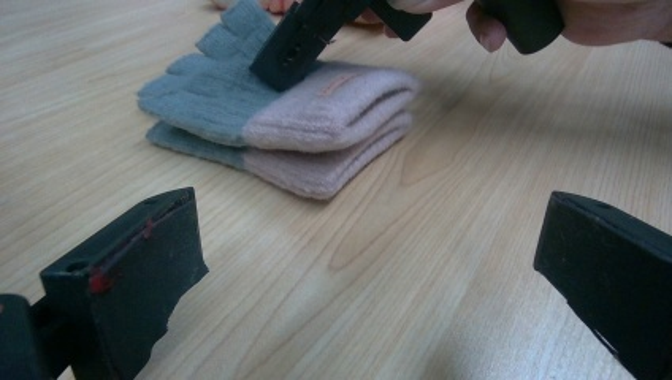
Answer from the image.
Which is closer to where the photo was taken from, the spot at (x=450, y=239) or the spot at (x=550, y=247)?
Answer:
The spot at (x=550, y=247).
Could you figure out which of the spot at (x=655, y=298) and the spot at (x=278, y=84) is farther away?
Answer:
The spot at (x=278, y=84).
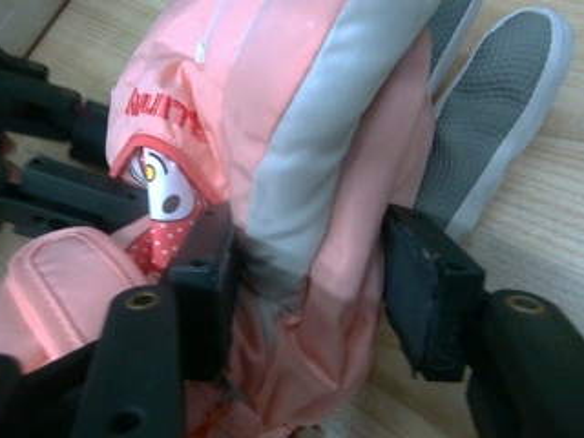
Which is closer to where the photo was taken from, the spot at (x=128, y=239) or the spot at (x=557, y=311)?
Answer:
The spot at (x=557, y=311).
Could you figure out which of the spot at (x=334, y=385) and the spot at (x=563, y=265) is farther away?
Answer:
The spot at (x=563, y=265).
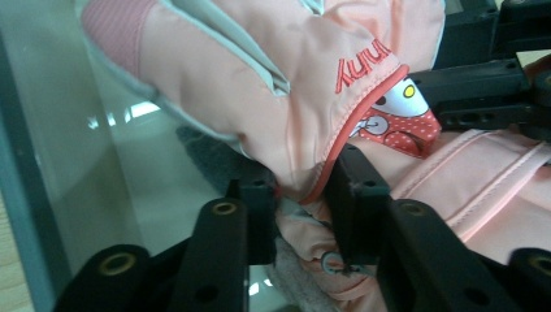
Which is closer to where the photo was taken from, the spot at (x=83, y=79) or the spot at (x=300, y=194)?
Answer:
The spot at (x=300, y=194).
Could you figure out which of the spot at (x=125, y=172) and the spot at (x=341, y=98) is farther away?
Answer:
The spot at (x=125, y=172).
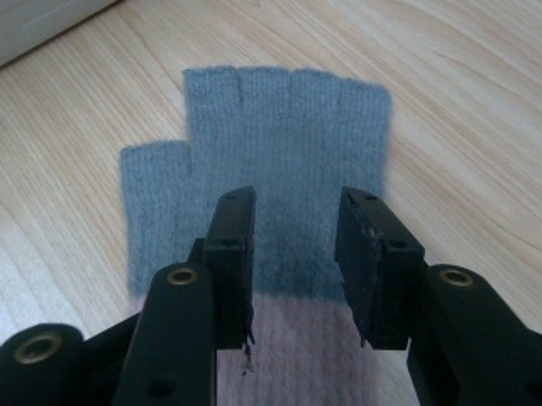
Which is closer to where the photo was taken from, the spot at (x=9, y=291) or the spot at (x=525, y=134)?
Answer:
The spot at (x=9, y=291).
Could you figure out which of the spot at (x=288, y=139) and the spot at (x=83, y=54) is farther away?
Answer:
The spot at (x=83, y=54).
